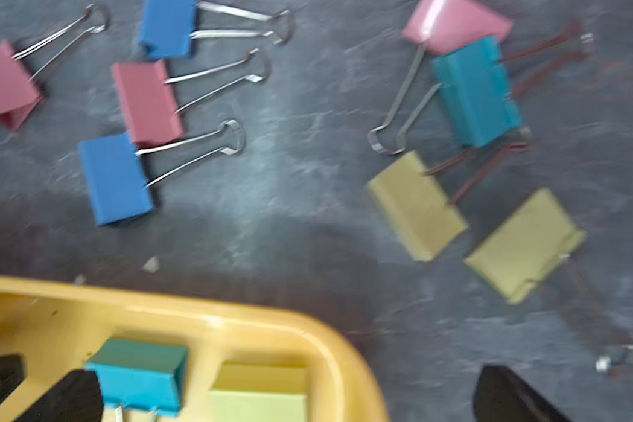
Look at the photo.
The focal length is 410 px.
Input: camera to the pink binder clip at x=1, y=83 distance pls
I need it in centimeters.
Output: 27.3
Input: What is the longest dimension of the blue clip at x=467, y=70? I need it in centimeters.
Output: 5.1
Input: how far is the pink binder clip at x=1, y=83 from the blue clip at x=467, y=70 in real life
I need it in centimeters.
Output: 29.6
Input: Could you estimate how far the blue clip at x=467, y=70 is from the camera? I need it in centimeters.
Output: 22.7
